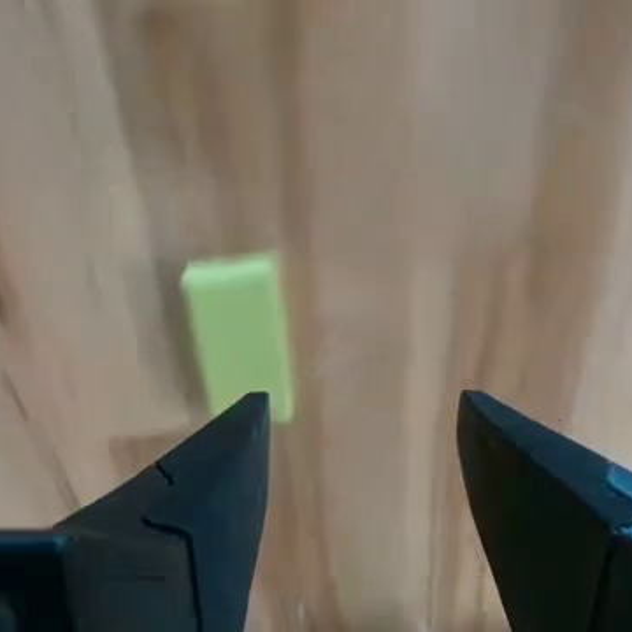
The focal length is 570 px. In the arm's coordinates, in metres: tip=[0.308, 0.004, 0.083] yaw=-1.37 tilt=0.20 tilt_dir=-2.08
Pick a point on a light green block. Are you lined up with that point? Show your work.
Light green block: at (229, 287)
Where the gripper would land: (304, 239)
Error right in the picture ≈ -0.027 m
Error up in the picture ≈ -0.010 m
Picture right, in the arm's axes = (cos(yaw), sin(yaw)) = (cos(-1.37), sin(-1.37)) = (0.199, -0.980)
Picture up, in the arm's axes = (-sin(yaw), cos(yaw)) = (0.980, 0.199)
Move = error right × picture right + error up × picture up = -0.027 × (0.199, -0.980) + (-0.010) × (0.980, 0.199) = (-0.015, 0.024) m
Target = tip + move = (0.308, 0.004) + (-0.015, 0.024) = (0.293, 0.028) m
Distance to move = √((-0.015)² + 0.024²) = 0.028 m
Lined up (within 0.02 m)? 0.028 ≥ 0.02, so no
